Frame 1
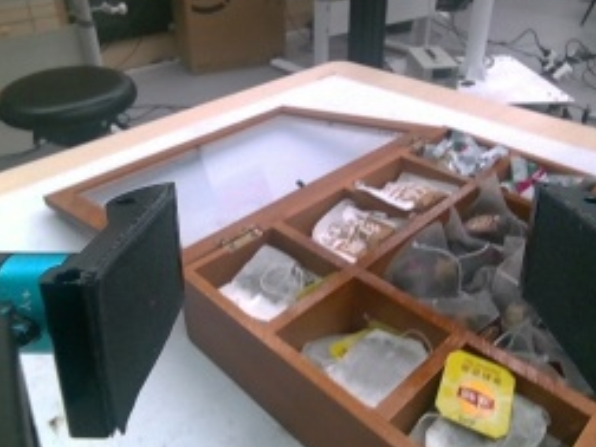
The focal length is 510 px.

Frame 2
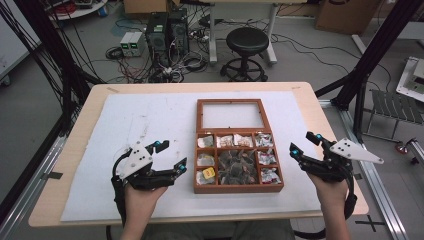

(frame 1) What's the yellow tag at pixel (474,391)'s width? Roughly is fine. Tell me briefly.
Probably around 28 millimetres.

